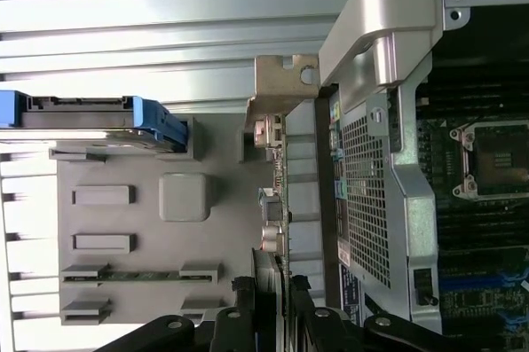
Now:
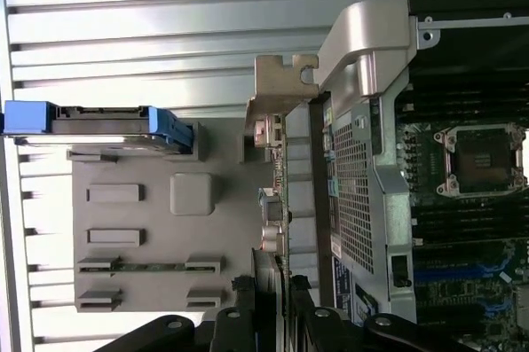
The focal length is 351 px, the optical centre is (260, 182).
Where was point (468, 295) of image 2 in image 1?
[486, 306]
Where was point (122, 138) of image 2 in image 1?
[104, 134]
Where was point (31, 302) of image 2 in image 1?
[13, 313]
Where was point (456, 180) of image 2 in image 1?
[474, 181]
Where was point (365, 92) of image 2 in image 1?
[382, 81]
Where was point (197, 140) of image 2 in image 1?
[192, 138]
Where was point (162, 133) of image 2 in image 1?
[150, 127]
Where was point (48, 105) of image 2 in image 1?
[17, 94]
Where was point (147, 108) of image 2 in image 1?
[132, 99]
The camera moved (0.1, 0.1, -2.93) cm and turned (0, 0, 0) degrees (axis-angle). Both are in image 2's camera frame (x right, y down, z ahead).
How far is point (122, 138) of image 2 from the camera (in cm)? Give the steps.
Match in image 1: (104, 134)
Lens distortion: small
With the camera's turn undone = (104, 134) rotated by (0, 0, 0) degrees = (104, 134)
Parallax in x = 104 − 122 = -18 px
Pixels from centre = 104 − 260 = -156 px
Depth = (focal length × move right − pixels from centre × move ahead) ÷ parallax = (351 × 0.1 − (-156) × (-2.93)) ÷ (-18) = (35.1 − 457.08) ÷ (-18) = -421.98 ÷ (-18) = 23.4 cm
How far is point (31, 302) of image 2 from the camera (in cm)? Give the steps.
Match in image 1: (13, 313)
Lens distortion: small
With the camera's turn undone = (13, 313) rotated by (0, 0, 0) degrees = (13, 313)
Parallax in x = 13 − 31 = -18 px
Pixels from centre = 13 − 260 = -247 px
Depth = (focal length × move right − pixels from centre × move ahead) ÷ parallax = (351 × 0.1 − (-247) × (-2.93)) ÷ (-18) = (35.1 − 723.71) ÷ (-18) = -688.61 ÷ (-18) = 38.3 cm
